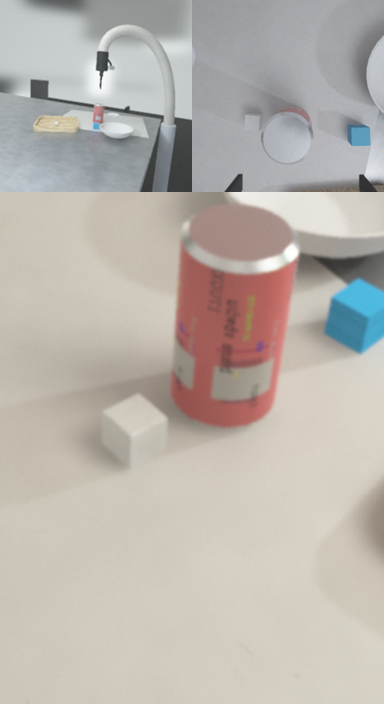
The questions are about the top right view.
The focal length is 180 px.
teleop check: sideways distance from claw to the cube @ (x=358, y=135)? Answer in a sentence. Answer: Lining my fingers up with the cube @ (x=358, y=135) takes a sideways move of 99 mm right.
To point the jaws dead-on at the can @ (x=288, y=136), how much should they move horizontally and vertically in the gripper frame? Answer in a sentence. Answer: The planar move that aligns the end effector with the can @ (x=288, y=136) is 15 mm left and 6 mm up.
